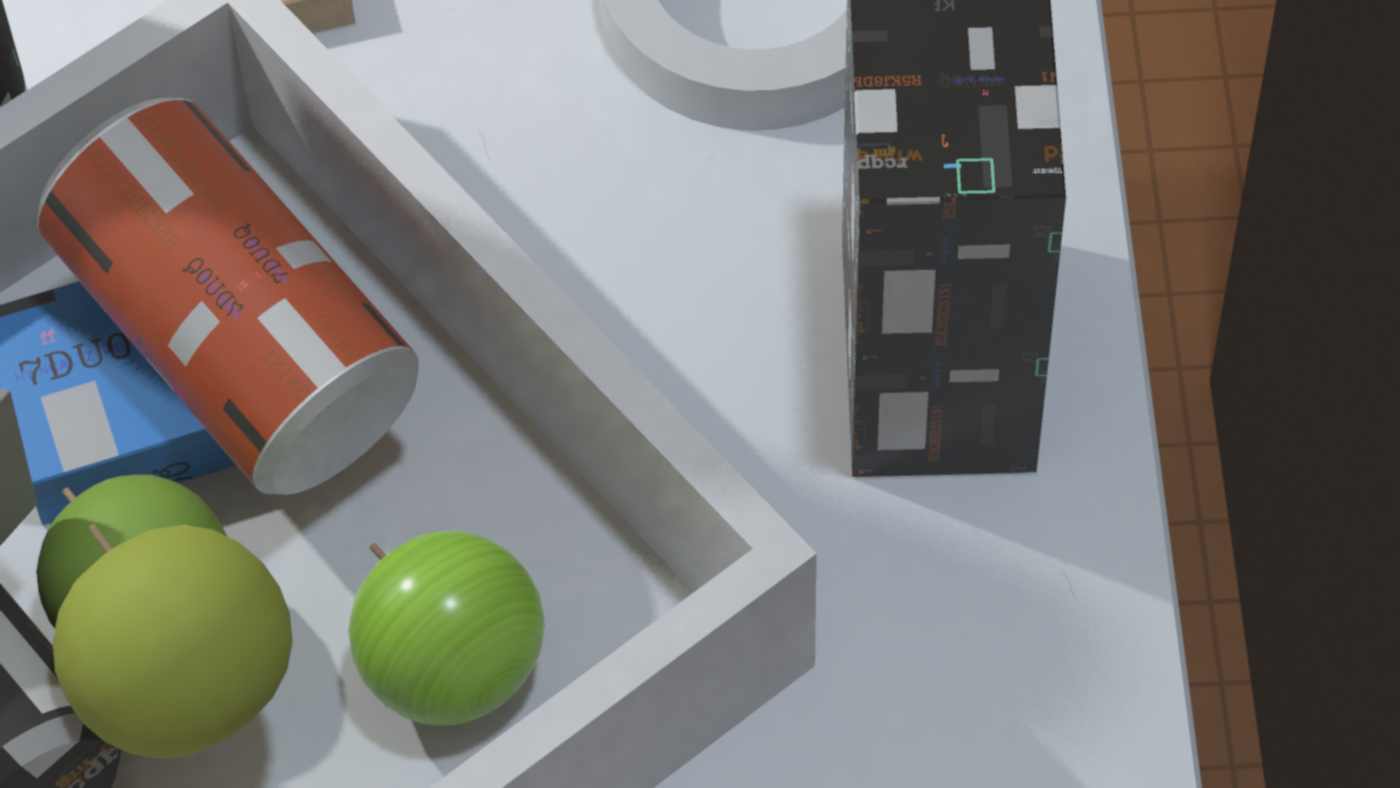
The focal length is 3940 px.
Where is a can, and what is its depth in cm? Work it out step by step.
Position in the image: (227, 295)
Edges: (90, 133), (363, 452)
Size in pixels = sqrt((363 - 90)^2 + (452 - 133)^2) = 420 px
True size: about 13.3 cm
Depth = focal length * true size / size in pixels = 3940 * 13.3 / 420 = 124.8 cm
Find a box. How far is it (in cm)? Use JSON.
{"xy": [950, 233], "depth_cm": 117.8}
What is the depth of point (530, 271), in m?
1.258
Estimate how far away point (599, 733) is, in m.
1.186
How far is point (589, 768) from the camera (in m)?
1.199
